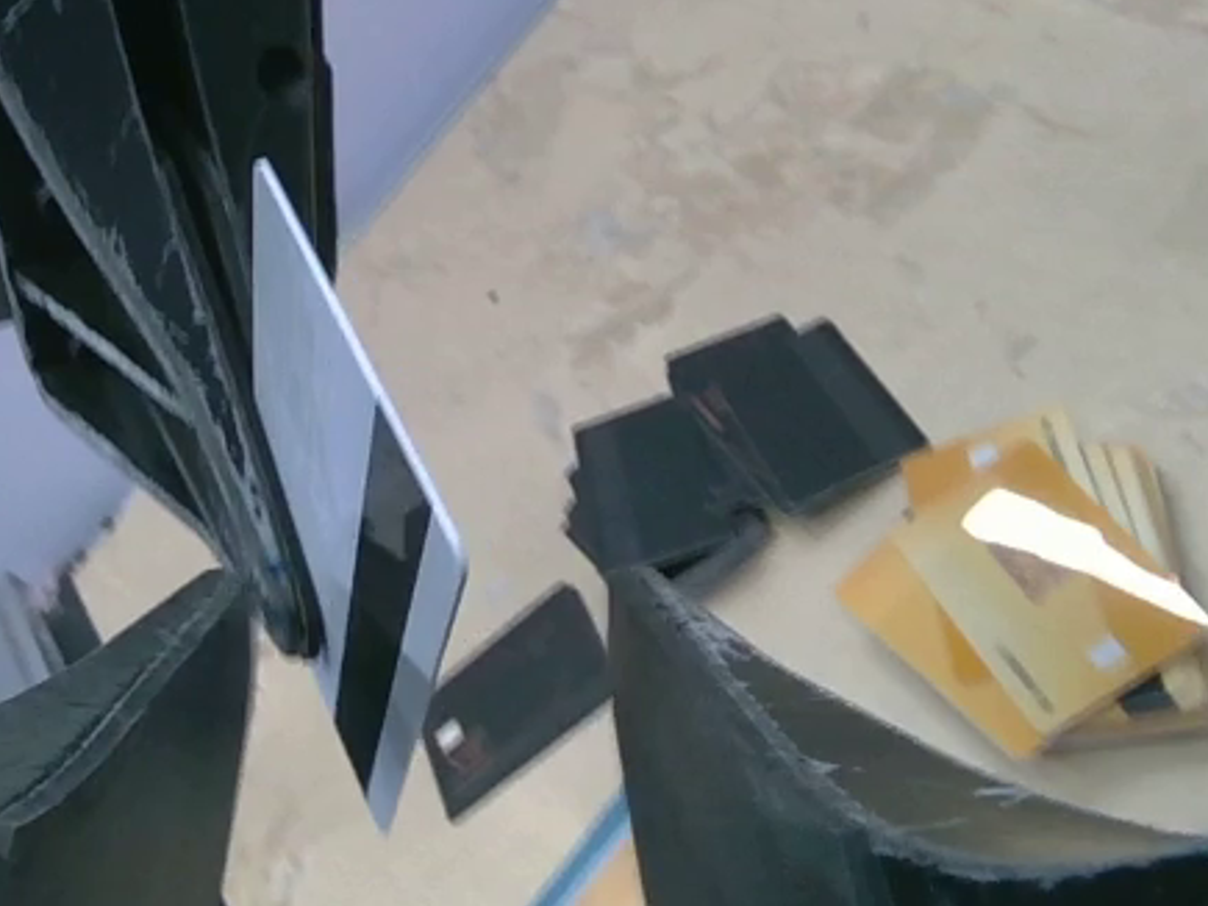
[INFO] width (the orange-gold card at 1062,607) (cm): 8.0
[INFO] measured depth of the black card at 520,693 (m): 0.484
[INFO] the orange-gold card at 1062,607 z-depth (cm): 34.4
